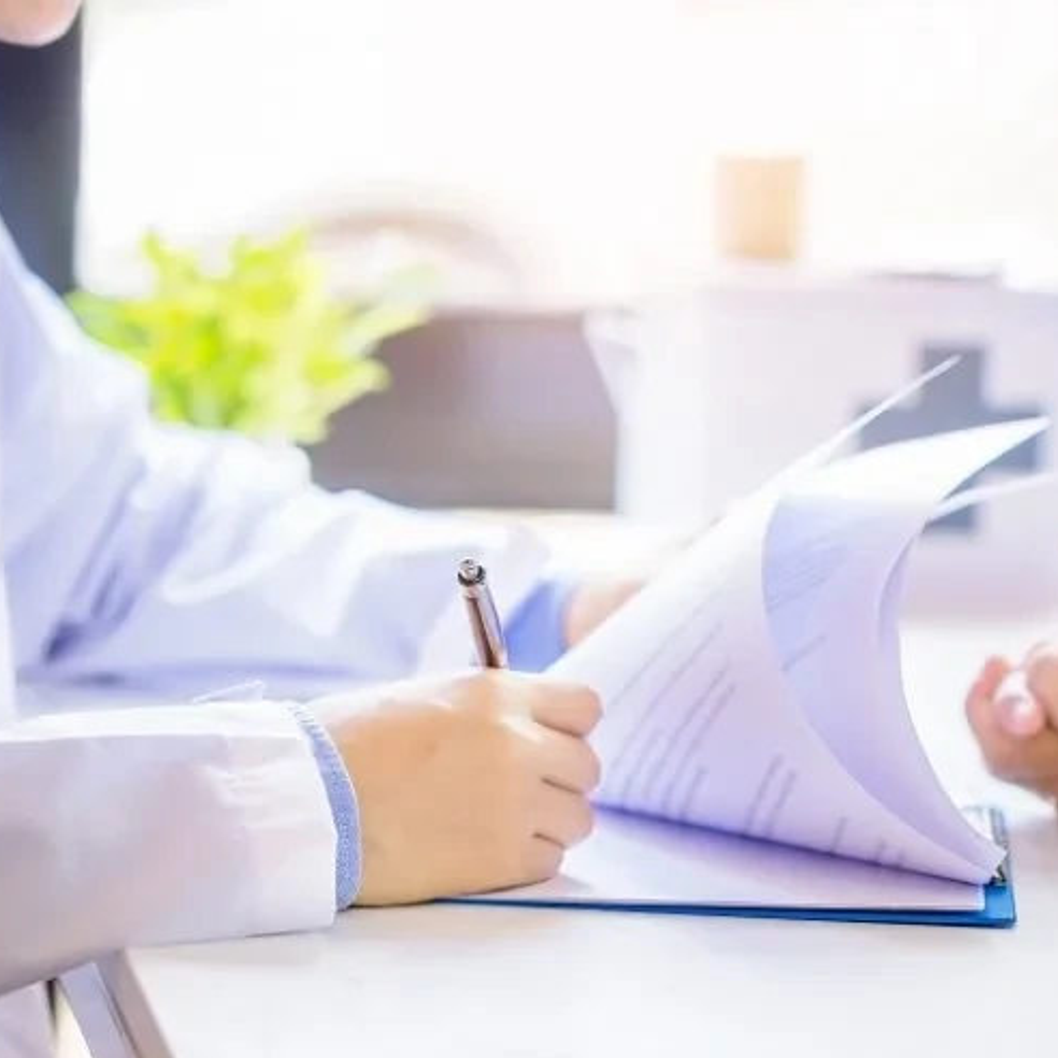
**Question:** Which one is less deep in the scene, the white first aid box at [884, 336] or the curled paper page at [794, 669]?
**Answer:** the curled paper page

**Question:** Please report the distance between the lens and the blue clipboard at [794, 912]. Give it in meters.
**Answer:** roughly 1.4 m

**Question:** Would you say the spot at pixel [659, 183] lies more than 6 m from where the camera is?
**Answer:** no

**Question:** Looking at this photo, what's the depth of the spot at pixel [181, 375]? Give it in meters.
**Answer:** roughly 2.3 m

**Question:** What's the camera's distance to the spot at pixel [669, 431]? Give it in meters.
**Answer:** roughly 2.3 m

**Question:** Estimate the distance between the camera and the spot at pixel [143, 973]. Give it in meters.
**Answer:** roughly 1.4 m

